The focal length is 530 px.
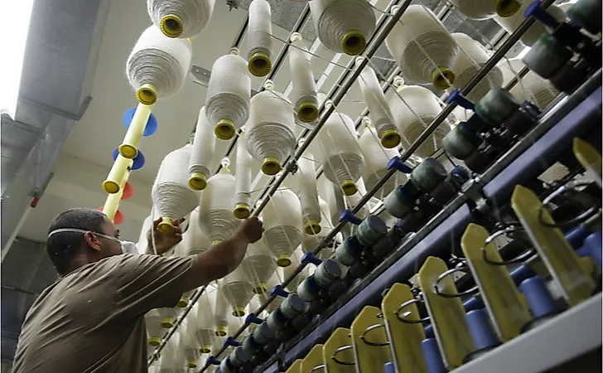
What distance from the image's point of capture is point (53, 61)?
6.65 feet

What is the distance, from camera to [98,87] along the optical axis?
2.71 m

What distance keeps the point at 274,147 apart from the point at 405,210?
17.6 inches

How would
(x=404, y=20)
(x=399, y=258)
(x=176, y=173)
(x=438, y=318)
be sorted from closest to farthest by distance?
(x=438, y=318) → (x=399, y=258) → (x=404, y=20) → (x=176, y=173)

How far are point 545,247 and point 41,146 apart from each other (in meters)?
2.41

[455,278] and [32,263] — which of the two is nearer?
[455,278]

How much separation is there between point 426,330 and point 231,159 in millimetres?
2150

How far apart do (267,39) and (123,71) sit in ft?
5.19

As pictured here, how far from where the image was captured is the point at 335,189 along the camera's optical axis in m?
1.64

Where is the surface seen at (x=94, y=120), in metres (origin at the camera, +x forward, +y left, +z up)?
(2.91, 1.13, 0.36)

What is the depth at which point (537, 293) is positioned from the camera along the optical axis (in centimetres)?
68

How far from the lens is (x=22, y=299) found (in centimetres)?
353

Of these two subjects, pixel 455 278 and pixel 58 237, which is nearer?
pixel 455 278

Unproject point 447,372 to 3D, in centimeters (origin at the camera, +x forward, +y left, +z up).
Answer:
(76, -21, -27)

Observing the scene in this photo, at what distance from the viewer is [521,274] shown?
2.81 feet

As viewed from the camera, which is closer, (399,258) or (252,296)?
(399,258)

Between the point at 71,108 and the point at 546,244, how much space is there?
2.07 m

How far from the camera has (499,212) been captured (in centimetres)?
87

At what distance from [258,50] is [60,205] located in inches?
97.3

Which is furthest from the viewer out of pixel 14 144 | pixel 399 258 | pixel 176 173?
pixel 14 144

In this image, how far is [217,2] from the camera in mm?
2320

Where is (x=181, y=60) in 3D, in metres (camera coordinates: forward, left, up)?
(1.42, 0.32, 0.34)

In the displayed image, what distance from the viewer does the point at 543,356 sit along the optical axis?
0.61m
